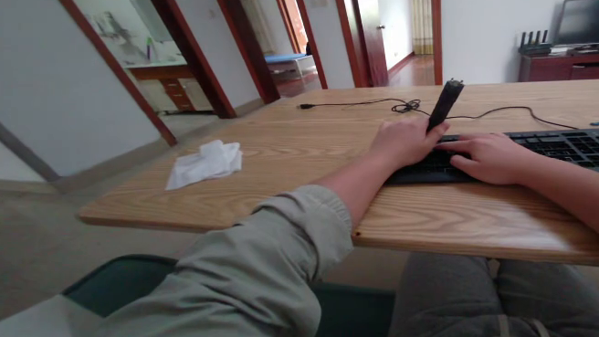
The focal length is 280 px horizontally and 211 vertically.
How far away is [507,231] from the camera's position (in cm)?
25.1

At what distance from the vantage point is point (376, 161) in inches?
13.50

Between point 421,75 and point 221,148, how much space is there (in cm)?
610.8

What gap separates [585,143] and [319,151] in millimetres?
432

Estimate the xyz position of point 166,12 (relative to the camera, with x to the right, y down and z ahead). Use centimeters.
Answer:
(-101.7, -166.2, 254.2)

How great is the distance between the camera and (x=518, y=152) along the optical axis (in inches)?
10.64

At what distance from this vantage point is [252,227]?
26.0 cm

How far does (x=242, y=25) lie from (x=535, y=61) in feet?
9.093

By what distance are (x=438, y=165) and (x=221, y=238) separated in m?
0.284

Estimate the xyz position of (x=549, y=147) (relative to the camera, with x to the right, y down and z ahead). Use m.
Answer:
(0.360, -0.036, 0.324)

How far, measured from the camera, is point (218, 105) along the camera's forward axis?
10.380ft

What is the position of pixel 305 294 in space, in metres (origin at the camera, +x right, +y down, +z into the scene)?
(0.008, 0.126, 0.241)

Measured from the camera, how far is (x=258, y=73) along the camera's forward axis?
3.285 m

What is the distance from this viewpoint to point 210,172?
0.543 m

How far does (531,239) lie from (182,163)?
566 millimetres

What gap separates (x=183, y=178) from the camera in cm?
54.8

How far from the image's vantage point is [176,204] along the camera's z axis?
487mm
